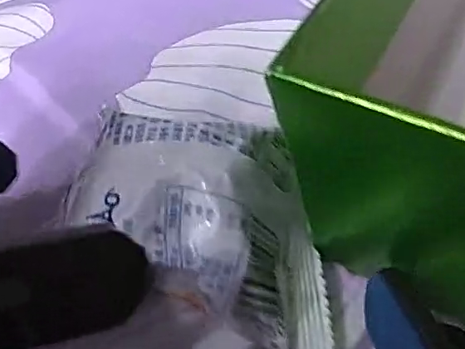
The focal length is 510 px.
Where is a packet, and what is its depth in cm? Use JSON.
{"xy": [207, 195], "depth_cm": 11.4}
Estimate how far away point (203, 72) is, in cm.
19.8
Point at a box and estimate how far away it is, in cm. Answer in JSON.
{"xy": [414, 90], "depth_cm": 15.6}
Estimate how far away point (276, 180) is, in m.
0.126
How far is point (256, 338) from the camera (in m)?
0.118
